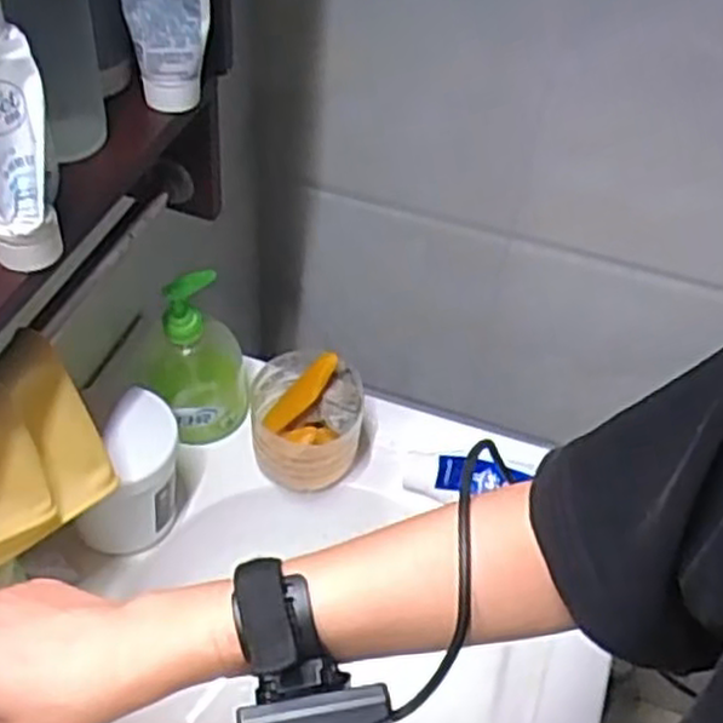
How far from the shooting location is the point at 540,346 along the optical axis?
3.549ft

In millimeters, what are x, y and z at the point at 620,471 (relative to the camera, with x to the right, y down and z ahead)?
(104, 45, 365)

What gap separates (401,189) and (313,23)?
22.9cm

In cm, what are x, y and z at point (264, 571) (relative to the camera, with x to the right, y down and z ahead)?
(-4.4, 9.6, 40.3)

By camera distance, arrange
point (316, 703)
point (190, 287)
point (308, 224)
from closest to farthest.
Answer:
point (316, 703) < point (190, 287) < point (308, 224)

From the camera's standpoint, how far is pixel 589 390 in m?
1.094

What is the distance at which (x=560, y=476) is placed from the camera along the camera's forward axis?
1.295ft

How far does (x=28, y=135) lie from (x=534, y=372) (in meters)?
0.785

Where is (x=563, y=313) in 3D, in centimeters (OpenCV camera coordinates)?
(22.9, -5.4, 104.0)

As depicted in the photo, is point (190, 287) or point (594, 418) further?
point (594, 418)

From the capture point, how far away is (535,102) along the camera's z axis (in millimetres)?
900

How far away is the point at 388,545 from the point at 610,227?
625 mm

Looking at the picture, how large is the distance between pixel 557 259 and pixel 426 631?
65.9 centimetres

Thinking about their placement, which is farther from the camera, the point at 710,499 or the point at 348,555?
the point at 348,555

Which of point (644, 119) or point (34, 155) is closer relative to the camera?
point (34, 155)

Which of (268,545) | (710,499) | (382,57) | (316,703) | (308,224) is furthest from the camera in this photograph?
(308,224)

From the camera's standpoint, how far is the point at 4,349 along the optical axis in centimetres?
50.8

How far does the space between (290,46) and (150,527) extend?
450mm

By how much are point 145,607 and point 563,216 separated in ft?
2.213

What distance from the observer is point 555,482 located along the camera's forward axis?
395 millimetres

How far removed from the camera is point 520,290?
3.397 ft

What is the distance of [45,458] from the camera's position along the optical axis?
51.6 cm

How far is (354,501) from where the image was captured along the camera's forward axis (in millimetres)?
756
